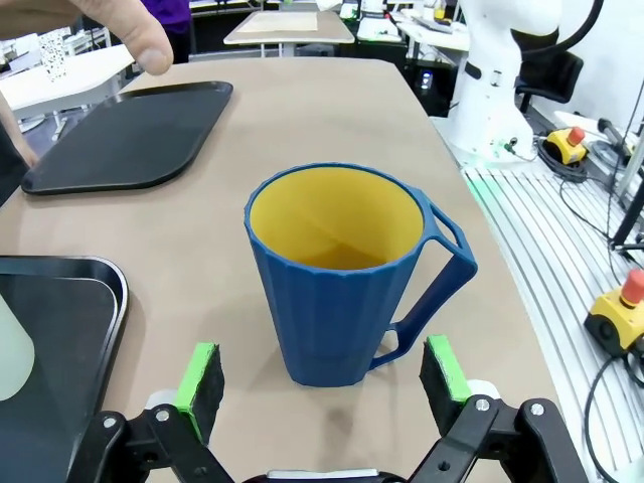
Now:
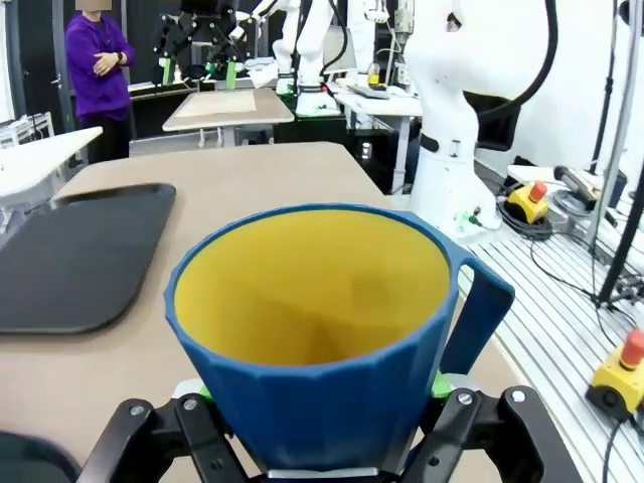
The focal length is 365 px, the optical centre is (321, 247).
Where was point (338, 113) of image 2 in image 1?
[399, 40]
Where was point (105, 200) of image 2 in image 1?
[167, 94]
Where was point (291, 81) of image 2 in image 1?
[355, 6]
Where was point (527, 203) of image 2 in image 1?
[564, 145]
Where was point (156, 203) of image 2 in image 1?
[214, 97]
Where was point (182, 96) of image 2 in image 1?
[245, 14]
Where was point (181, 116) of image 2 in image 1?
[243, 31]
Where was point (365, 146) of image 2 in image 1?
[426, 76]
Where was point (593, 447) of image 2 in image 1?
[582, 372]
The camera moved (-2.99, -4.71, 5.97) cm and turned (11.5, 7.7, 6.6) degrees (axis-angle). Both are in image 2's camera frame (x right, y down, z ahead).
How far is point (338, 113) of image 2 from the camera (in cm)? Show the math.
In image 1: (399, 40)
Lens distortion: too large to triangulate
Depth by eye: about 169.2 cm
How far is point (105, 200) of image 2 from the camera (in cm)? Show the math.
In image 1: (167, 94)
Lens distortion: too large to triangulate
Depth by eye: about 52.3 cm
